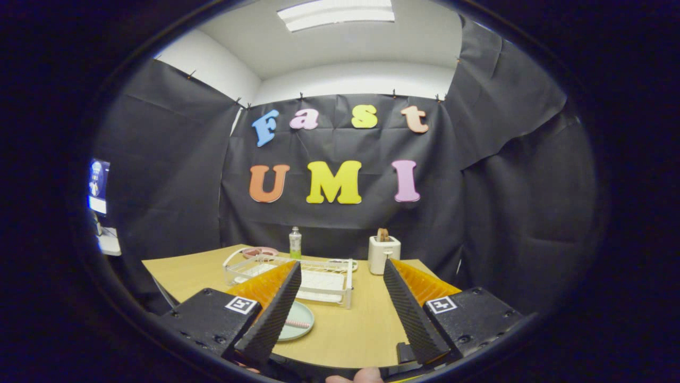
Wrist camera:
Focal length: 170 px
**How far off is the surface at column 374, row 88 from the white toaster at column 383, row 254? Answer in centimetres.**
about 155.9 centimetres

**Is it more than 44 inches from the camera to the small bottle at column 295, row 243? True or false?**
false

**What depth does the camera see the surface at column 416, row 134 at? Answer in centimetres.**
about 111.3 centimetres

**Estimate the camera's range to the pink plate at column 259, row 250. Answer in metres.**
about 0.845 metres

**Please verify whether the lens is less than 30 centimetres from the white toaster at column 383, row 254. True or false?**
false

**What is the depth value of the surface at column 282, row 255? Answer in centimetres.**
about 86.8 centimetres

